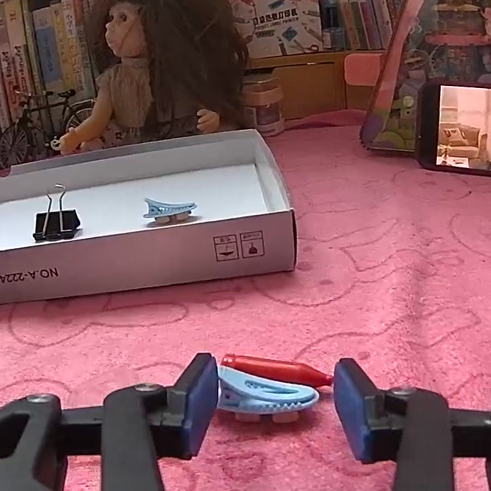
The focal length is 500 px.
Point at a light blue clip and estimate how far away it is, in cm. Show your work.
Position in the image: (159, 212)
Edge pixels: (148, 209), (190, 213)
Span in pixels = sqrt((190 - 148)^2 + (213 - 209)^2) = 42 px
True span ≈ 3.2 cm
Distance = focal length * true span / span in pixels = 500 * 3.2 / 42 = 38.1 cm
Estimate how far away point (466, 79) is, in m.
0.428
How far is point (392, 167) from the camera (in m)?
0.440
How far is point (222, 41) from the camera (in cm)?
48.8
